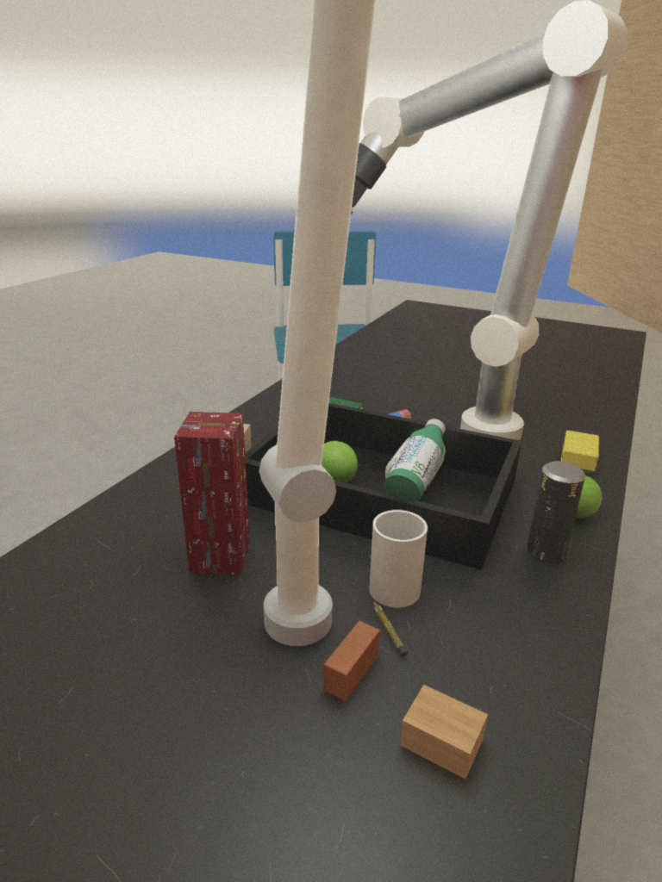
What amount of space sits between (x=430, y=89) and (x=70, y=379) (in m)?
2.725

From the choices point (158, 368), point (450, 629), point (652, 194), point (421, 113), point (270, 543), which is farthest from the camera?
point (652, 194)

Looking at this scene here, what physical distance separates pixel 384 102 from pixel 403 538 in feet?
2.799

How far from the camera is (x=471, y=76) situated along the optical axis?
1006mm

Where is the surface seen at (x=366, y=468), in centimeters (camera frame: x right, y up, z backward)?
(6.1, -4.7, -105.9)

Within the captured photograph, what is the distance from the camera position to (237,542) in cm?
78.3

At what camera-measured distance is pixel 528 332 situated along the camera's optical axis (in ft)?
3.532

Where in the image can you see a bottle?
(416, 462)

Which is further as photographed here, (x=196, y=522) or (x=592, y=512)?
(x=592, y=512)

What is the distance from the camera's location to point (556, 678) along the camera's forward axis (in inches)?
26.17

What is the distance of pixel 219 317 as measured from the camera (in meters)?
4.393

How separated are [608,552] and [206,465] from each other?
56.8 cm

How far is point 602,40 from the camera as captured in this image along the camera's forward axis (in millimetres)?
821

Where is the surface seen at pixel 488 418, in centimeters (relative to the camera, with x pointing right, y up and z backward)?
(29.3, 4.3, -114.6)

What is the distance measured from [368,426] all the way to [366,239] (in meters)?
1.646

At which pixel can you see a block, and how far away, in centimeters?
(351, 660), 63.3 centimeters

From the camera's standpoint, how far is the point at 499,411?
3.722 feet

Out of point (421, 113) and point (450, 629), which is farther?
point (421, 113)

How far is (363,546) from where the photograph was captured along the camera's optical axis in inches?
34.13
